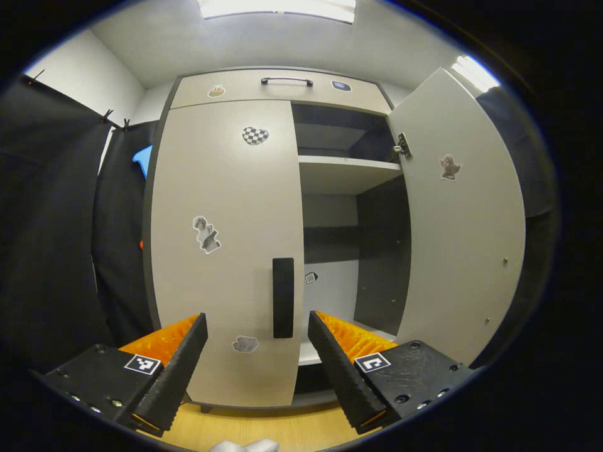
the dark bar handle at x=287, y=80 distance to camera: 33.0 cm
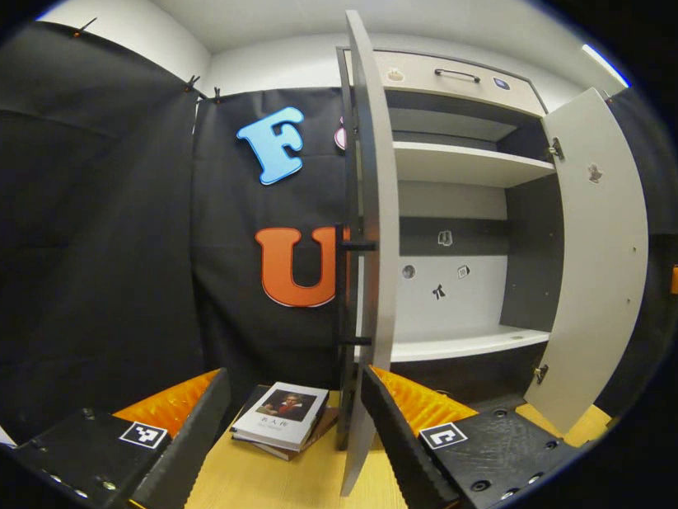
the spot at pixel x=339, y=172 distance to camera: 86.5 cm
